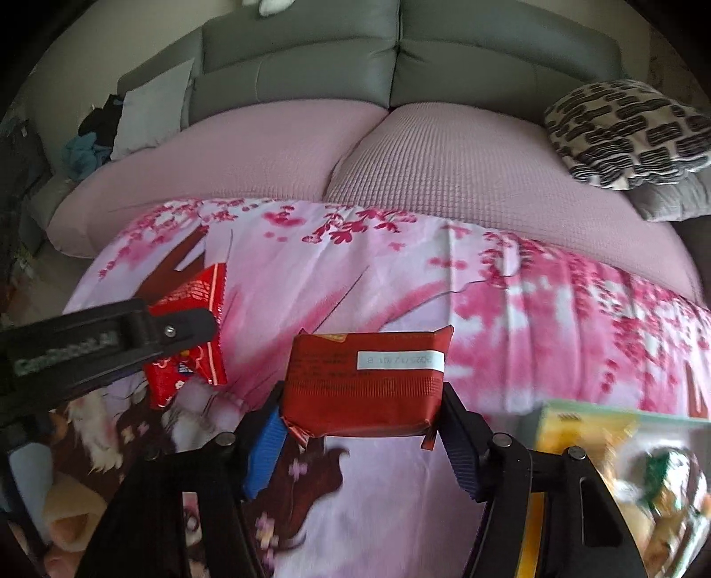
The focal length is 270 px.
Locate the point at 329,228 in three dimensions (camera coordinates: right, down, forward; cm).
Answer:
(-2.9, -7.7, 23.9)

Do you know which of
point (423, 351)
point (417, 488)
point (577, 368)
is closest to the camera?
point (423, 351)

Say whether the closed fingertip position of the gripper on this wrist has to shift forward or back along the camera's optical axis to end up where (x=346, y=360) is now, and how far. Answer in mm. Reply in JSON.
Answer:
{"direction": "back", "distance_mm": 25}

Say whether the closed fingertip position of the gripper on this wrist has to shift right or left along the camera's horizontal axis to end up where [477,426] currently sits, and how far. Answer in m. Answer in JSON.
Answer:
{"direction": "right", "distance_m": 0.037}

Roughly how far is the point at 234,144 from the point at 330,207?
0.354m

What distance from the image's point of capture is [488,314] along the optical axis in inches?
7.17

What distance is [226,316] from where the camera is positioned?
18.7 centimetres

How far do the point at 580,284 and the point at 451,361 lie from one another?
16.0cm

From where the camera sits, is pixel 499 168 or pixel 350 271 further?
pixel 499 168

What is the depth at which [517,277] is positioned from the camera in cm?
20.1

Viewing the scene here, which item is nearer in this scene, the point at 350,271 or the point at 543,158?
the point at 350,271

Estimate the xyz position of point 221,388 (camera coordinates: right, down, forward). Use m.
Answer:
(-0.092, 0.049, 0.160)

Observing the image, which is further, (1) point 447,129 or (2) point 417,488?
(1) point 447,129

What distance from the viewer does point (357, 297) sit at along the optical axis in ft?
0.642

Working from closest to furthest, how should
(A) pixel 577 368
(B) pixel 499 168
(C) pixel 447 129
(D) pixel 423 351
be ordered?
(D) pixel 423 351, (A) pixel 577 368, (B) pixel 499 168, (C) pixel 447 129

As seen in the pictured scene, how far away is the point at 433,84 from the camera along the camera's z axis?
520mm

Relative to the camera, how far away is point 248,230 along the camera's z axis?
24.2 cm

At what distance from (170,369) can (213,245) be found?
149 millimetres

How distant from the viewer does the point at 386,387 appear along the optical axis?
3.79 inches

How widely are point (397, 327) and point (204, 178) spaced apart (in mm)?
407

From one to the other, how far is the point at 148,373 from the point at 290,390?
0.308 feet

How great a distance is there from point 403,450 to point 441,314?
95 millimetres

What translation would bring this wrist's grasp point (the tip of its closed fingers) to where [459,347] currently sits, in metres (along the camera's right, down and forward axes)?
(0.063, -0.015, 0.041)

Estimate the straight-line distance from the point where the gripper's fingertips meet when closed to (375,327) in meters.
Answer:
0.060

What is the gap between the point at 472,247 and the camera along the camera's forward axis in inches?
8.76

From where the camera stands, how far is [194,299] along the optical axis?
0.129m

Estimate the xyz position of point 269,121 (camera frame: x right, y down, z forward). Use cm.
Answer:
(-21.0, -44.4, 48.9)
